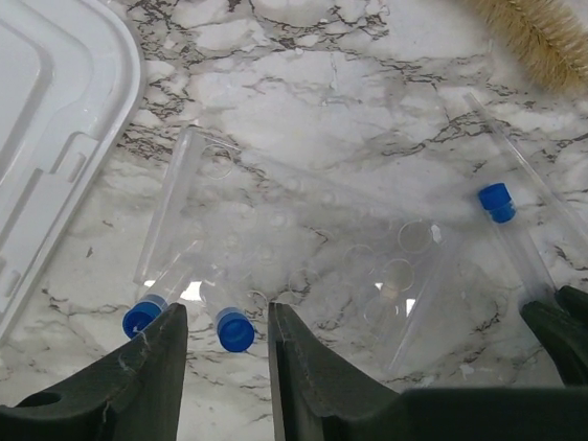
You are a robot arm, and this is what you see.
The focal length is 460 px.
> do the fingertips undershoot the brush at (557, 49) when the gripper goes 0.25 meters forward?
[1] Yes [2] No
2
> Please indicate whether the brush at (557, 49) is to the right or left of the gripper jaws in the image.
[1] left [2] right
2
